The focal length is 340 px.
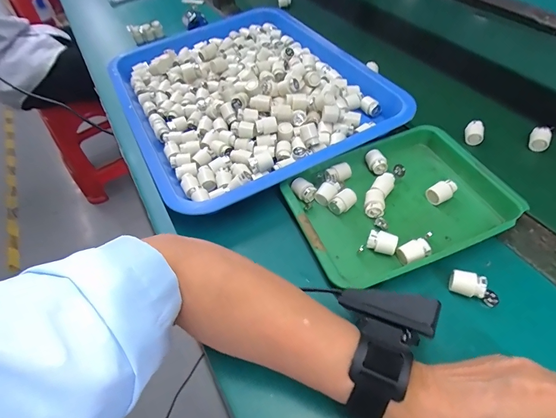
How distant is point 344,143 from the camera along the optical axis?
0.406 metres

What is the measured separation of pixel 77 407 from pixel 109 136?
1.727m

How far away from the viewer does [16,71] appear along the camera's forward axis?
110.8 cm

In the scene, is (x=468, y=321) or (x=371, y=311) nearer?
(x=371, y=311)

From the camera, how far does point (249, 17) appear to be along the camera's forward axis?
0.658 meters

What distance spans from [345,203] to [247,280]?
6.62 inches

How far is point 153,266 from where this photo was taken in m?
0.231

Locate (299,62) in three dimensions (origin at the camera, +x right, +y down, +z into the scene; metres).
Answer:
(0.034, -0.225, 0.523)

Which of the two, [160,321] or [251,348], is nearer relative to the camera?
[160,321]

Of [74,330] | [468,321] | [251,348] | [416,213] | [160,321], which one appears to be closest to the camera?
[74,330]

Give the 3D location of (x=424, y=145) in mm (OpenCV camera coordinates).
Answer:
(185, -80, 429)

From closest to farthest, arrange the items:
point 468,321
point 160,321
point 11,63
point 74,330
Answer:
1. point 74,330
2. point 160,321
3. point 468,321
4. point 11,63

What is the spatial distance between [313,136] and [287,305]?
0.786 feet

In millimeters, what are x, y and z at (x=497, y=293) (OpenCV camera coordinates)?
(203, 78, 315)

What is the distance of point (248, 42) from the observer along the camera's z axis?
61.8cm

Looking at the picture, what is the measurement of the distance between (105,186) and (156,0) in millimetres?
821

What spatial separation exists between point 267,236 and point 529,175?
13.14 inches

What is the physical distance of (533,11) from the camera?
0.637 meters

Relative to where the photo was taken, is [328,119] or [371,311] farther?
[328,119]

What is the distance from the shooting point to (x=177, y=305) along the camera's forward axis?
0.239 meters

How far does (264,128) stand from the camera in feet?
1.444

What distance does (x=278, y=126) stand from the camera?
0.440m

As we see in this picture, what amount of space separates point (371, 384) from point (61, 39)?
58.97 inches
